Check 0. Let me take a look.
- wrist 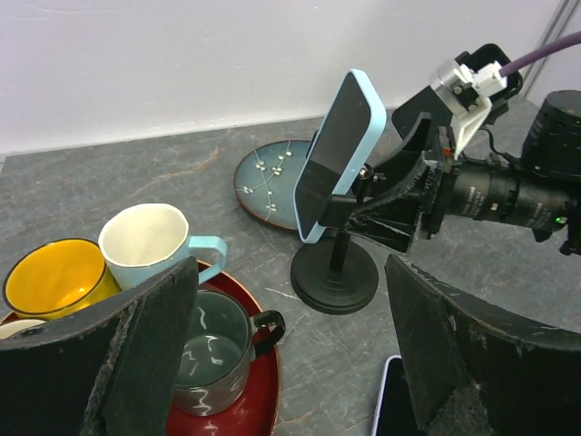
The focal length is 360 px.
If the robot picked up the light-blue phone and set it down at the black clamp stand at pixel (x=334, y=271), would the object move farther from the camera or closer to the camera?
Farther
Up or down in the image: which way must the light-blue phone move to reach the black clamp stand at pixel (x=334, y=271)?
Down
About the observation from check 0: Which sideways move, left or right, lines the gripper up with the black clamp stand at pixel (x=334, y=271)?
Right
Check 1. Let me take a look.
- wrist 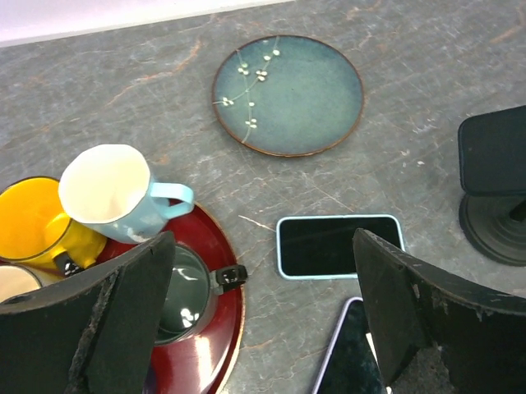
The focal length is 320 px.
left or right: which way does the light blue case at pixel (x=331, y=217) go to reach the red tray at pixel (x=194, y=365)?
Left
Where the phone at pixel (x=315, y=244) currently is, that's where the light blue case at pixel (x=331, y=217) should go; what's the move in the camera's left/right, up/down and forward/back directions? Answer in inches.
0.9 in left, 1.2 in down, 0.5 in back
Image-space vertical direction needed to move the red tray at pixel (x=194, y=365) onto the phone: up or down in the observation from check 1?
Up
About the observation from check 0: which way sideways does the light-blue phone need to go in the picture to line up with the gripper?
Left
